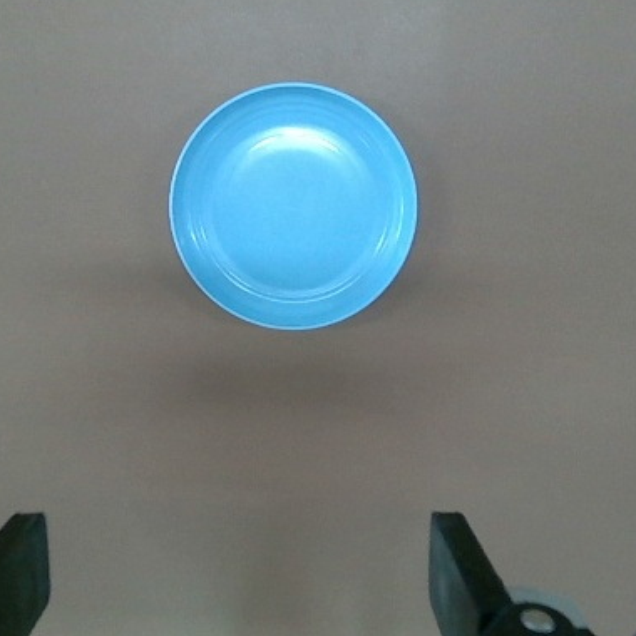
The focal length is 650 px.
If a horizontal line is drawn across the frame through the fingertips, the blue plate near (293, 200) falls above it.
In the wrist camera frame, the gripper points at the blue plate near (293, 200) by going up.
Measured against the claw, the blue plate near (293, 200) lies right.
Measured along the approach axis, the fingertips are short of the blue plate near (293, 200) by 38.0 cm.
